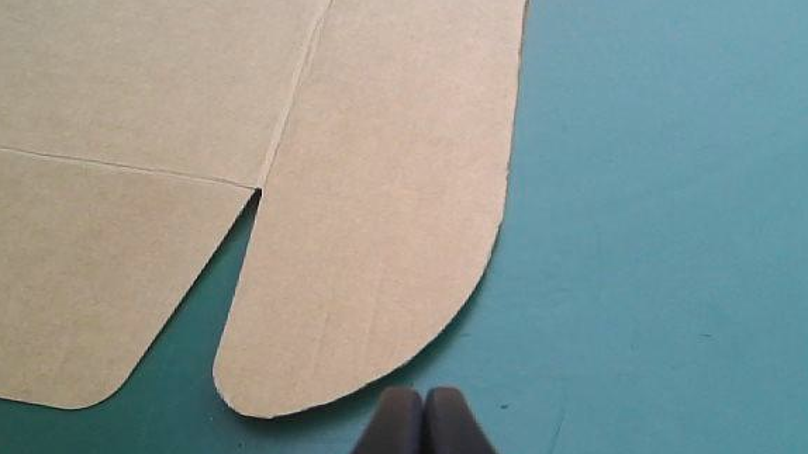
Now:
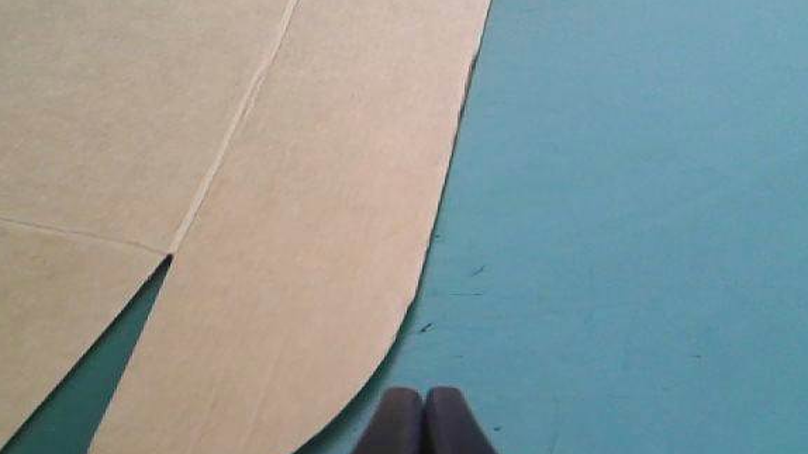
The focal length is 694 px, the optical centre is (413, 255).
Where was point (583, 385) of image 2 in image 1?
[591, 363]
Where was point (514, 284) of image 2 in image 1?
[521, 261]
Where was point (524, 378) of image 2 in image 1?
[531, 355]
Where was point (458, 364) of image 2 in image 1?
[464, 341]
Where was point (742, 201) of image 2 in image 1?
[754, 177]
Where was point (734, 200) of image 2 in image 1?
[746, 175]
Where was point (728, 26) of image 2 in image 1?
out of view
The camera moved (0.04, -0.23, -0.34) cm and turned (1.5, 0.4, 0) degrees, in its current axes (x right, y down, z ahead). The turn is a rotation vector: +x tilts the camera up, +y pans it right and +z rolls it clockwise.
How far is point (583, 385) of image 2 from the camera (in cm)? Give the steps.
Match in image 1: (591, 363)
Lens distortion: small
Corrected for the turn = (591, 363) rotated by (-1.5, -0.4, 0) degrees = (587, 381)
Disparity in x = 587 − 583 = 4 px, too small to triangulate
Depth by eye ≈ 24.7 cm
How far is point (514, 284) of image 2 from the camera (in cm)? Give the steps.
Match in image 1: (521, 261)
Lens distortion: small
Corrected for the turn = (521, 261) rotated by (-1.5, -0.4, 0) degrees = (516, 279)
Disparity in y = 279 − 284 = -5 px, too small to triangulate
Depth by eye ≈ 26.4 cm
